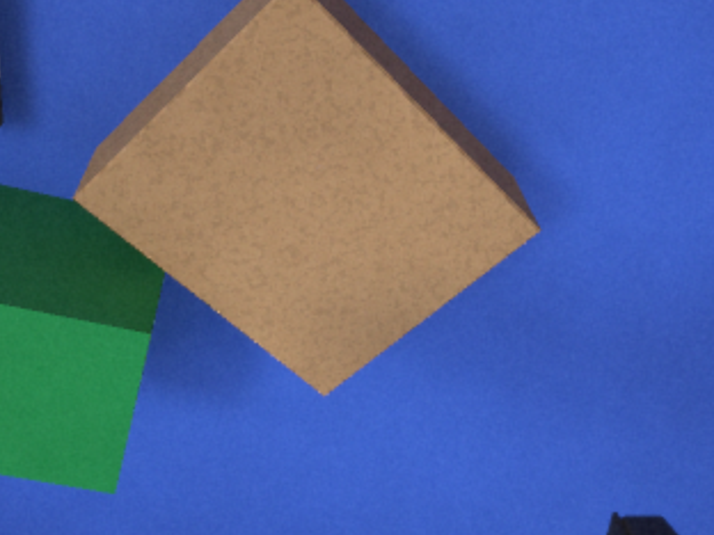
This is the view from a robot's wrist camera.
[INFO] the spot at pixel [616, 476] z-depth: 336 millimetres
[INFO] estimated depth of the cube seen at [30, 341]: 216 millimetres
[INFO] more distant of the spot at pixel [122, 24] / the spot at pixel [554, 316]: The spot at pixel [554, 316]
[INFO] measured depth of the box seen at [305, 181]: 224 millimetres
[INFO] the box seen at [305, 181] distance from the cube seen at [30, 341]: 80 millimetres
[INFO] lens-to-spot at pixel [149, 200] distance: 223 millimetres
